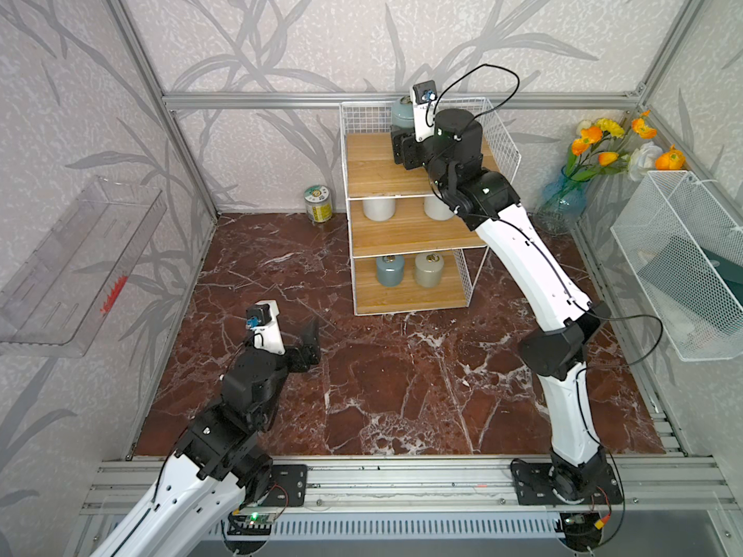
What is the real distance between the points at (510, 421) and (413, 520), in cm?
28.5
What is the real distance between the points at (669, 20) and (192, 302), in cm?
132.2
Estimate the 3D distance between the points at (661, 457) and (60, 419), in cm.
117.2
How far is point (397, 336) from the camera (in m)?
0.959
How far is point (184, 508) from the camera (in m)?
0.492
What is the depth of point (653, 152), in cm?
85.9
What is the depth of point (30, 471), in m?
0.626
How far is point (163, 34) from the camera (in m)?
0.853
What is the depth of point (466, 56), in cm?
90.4
